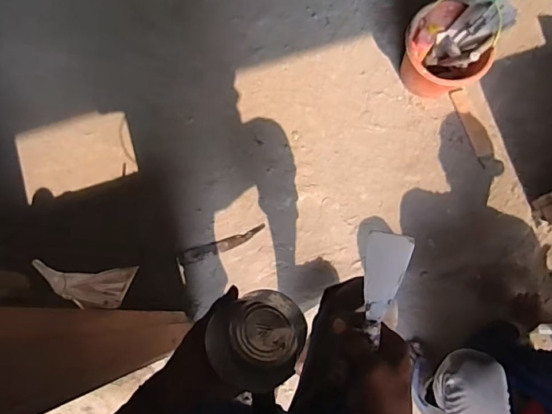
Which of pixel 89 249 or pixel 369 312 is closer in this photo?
pixel 369 312

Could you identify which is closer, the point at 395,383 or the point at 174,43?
the point at 395,383

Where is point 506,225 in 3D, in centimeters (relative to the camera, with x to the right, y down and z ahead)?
(78.4, 6.8, 156.9)

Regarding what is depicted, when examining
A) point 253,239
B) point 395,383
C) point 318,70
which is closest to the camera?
point 395,383

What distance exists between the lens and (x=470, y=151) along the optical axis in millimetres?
1606

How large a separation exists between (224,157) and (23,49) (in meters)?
0.856

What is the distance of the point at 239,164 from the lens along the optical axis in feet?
5.147

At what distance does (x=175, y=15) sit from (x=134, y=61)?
9.23 inches

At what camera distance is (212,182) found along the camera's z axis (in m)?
1.554

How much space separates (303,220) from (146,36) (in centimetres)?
93.7

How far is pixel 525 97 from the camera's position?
1.668 m

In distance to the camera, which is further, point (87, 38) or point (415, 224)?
point (87, 38)

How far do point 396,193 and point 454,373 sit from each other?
27.06 inches

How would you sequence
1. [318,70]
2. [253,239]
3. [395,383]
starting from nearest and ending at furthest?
[395,383]
[253,239]
[318,70]

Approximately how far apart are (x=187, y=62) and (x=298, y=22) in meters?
0.444

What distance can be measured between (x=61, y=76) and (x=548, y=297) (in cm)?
189.8

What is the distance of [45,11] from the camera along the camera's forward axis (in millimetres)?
1669

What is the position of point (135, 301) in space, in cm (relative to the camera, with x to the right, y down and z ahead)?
(-49.9, 33.6, 156.5)

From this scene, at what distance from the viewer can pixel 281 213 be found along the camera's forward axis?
153.1 centimetres

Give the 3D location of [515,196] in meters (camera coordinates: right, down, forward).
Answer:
(0.809, -0.033, 1.570)

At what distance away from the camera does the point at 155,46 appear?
5.777 feet

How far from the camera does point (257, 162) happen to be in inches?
61.83

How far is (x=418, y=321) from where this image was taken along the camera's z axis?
148.8 centimetres
